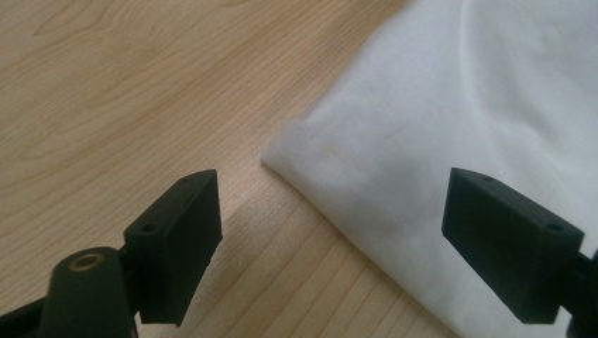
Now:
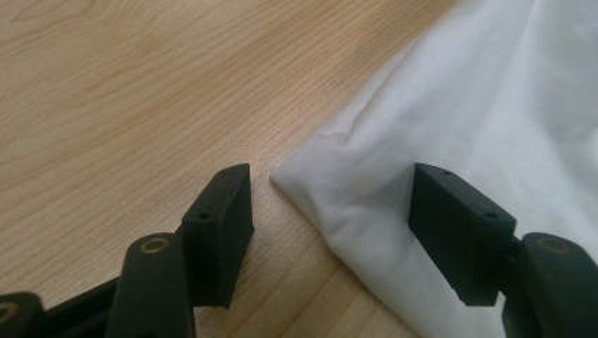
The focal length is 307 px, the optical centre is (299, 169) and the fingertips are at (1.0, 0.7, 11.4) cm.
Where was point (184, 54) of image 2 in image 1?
[182, 57]
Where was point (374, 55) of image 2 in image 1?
[343, 52]
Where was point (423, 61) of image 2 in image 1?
[377, 54]
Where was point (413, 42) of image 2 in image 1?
[368, 40]
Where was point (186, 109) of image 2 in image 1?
[188, 104]
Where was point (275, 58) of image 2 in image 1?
[260, 58]
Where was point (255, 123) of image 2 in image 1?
[246, 114]
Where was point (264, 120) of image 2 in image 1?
[252, 111]
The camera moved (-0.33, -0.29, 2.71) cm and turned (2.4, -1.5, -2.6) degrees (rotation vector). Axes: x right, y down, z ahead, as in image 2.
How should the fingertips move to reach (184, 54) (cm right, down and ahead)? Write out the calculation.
Same point in image 1: (182, 57)
Lens distortion: small
Without the rotation = (182, 57) rotated by (-2.4, 1.5, 2.6) degrees = (197, 67)
Shift in x = 197 - 184 = 13 px
Pixels from centre = 197 - 299 = -102 px
Depth = (focal length × move right - pixels from centre × move ahead) / shift = (307 × (-0.33) - (-102) × 2.71) / 13 = (-101.31 - (-276.42)) / 13 = 175.11 / 13 = 13.5 cm
Right of the camera = (x - centre x) × depth / focal length = (184 - 299) × 13.5 / 307 = -5.1 cm
Down from the camera = (y - centre y) × depth / focal length = (54 - 169) × 13.5 / 307 = -5.1 cm
From the fingertips = (right, down, depth) - fingertips = (-5.1, -5.1, 13.5) - (1.0, 0.7, 11.4) = (-6.1, -5.8, 2.1) cm
Would closing now pinch that exact spot? no
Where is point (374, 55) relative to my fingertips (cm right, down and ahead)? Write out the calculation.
Same point in image 1: (343, 52)
Lens distortion: small
Without the rotation = (343, 52) rotated by (-2.4, 1.5, 2.6) degrees = (355, 68)
Shift in x = 355 - 374 = -19 px
Pixels from centre = 355 - 299 = 56 px
Depth = (focal length × move right - pixels from centre × move ahead) / shift = (307 × (-0.33) - 56 × 2.71) / (-19) = (-101.31 - 151.76) / (-19) = -253.07 / (-19) = 13.3 cm
Right of the camera = (x - centre x) × depth / focal length = (374 - 299) × 13.3 / 307 = 3.2 cm
Down from the camera = (y - centre y) × depth / focal length = (55 - 169) × 13.3 / 307 = -4.9 cm
From the fingertips = (right, down, depth) - fingertips = (3.2, -4.9, 13.3) - (1.0, 0.7, 11.4) = (2.2, -5.6, 1.9) cm
Would closing now pinch that exact spot? no
